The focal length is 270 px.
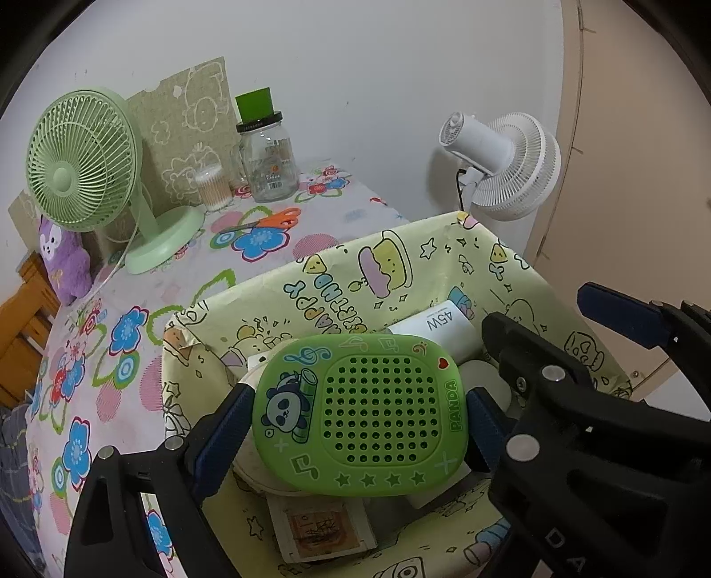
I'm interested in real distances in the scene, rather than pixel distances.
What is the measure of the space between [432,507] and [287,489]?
9.3 centimetres

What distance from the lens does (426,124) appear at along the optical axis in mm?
544

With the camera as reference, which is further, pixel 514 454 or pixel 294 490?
pixel 294 490

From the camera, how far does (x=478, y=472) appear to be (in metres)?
0.138

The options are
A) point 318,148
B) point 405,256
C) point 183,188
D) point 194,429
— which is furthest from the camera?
point 318,148

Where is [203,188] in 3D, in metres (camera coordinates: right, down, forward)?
(-0.264, -0.208, 0.378)

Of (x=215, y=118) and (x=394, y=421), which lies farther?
(x=215, y=118)

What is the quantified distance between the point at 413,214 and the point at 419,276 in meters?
0.623

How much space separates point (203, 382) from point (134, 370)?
0.608 ft

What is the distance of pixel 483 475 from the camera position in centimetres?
13.7

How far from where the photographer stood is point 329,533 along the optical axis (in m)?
0.088

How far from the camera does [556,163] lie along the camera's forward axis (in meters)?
0.392

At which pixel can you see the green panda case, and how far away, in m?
(359,415), 0.103 m

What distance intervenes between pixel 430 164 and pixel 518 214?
273 millimetres

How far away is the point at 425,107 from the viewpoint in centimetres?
50.7

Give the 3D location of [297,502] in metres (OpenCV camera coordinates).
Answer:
(-0.027, 0.085, 0.097)

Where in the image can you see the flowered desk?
[132, 285]

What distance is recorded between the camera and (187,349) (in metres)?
0.124

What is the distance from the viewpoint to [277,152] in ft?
1.126
